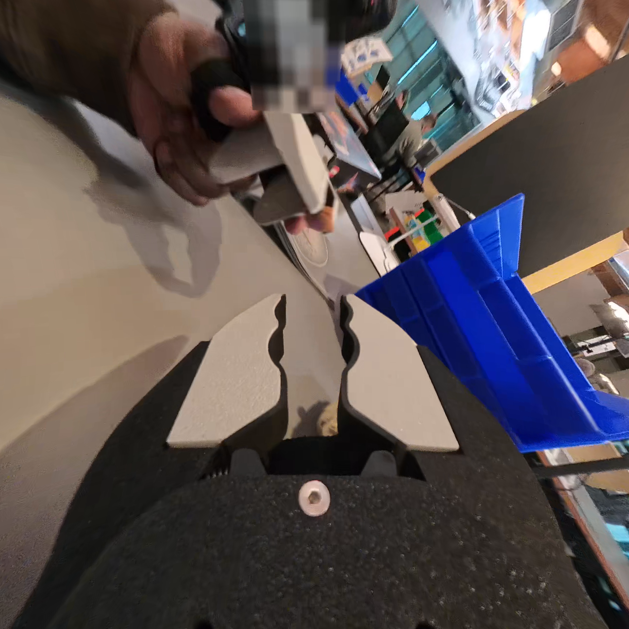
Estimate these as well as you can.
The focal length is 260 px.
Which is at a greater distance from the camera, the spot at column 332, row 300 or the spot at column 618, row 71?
I'd go with the spot at column 618, row 71.
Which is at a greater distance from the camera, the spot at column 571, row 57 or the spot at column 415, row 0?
I'd go with the spot at column 415, row 0.
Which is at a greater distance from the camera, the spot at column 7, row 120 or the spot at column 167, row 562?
I'd go with the spot at column 7, row 120.
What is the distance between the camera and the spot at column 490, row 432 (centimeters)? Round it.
The spot at column 490, row 432 sits about 7 cm away.
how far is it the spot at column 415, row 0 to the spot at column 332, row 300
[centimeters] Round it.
I'd say 738 cm.
